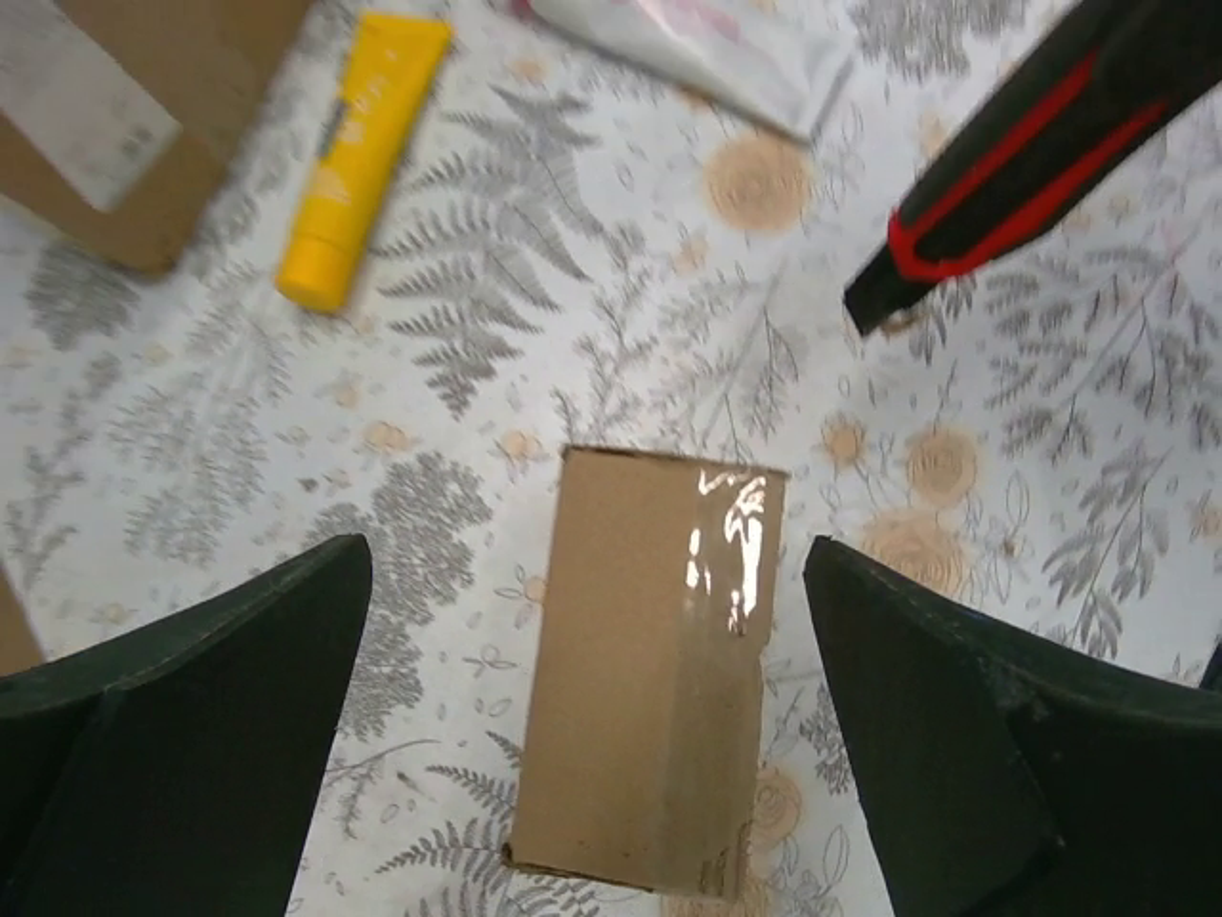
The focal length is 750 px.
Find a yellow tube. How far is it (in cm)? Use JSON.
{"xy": [396, 56], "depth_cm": 33.9}
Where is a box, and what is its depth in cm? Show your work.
Pixel: (642, 726)
Opposite edges: (540, 656), (761, 687)
Span in pixels = sqrt((761 - 540)^2 + (687 - 656)^2) = 223 px
Real span ≈ 5.7 cm
Depth = focal length * real span / span in pixels = 750 * 5.7 / 223 = 19.2 cm
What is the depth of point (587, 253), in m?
0.326
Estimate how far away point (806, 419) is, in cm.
30.2
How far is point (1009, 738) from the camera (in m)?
0.078
